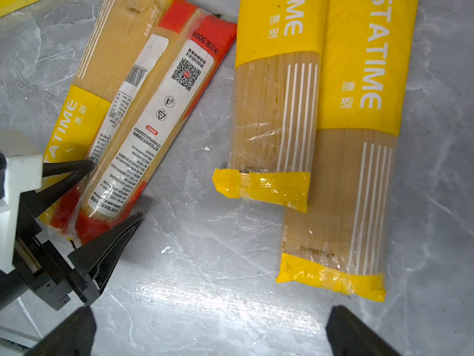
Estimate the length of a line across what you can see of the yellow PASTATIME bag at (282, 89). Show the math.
Physical size ≈ 7.6 cm
Edge pixels: (235, 83), (317, 94)
Size in pixels = √((317 - 235)² + (94 - 83)²) = 83 px
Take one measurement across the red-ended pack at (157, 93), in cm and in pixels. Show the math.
Physical size ≈ 26.6 cm
Edge pixels: (72, 235), (207, 12)
Size in pixels = √((207 - 72)² + (235 - 12)²) = 261 px
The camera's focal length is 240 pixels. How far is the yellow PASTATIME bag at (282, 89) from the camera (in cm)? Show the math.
Distance from the camera = focal length × physical size / size in pixels = 240 × 7.6 / 83 = 22.0 cm
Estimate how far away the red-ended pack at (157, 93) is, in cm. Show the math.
Distance from the camera = focal length × physical size / size in pixels = 240 × 26.6 / 261 = 24.5 cm
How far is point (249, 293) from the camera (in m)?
0.23
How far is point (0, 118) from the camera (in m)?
0.36
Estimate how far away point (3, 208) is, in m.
0.15
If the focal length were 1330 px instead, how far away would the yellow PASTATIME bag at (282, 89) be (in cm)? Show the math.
Distance from the camera = focal length × physical size / size in pixels = 1330 × 7.6 / 83 = 121.8 cm
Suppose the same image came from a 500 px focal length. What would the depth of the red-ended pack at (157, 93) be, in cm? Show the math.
Distance from the camera = focal length × physical size / size in pixels = 500 × 26.6 / 261 = 51.0 cm
